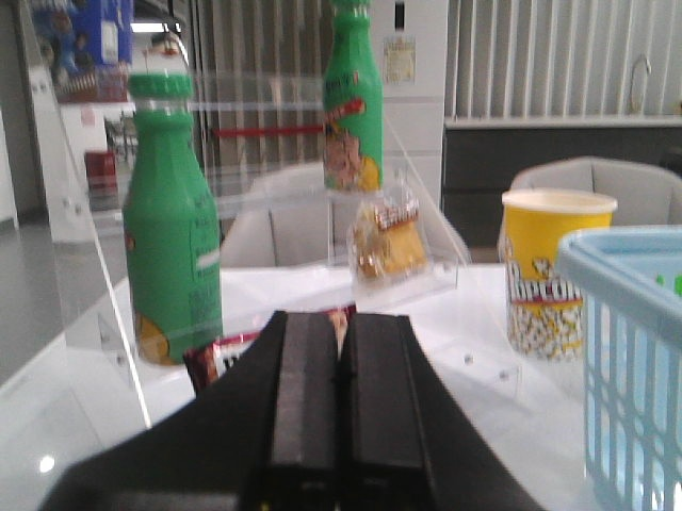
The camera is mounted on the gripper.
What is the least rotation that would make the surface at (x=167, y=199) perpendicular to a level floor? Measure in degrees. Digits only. 17
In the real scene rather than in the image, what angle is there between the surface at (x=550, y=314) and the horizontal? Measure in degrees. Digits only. 85
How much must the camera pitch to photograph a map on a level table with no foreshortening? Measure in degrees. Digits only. 74
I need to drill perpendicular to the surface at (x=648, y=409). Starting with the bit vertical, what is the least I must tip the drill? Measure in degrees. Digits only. 81
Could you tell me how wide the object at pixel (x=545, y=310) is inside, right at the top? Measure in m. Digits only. 0.10
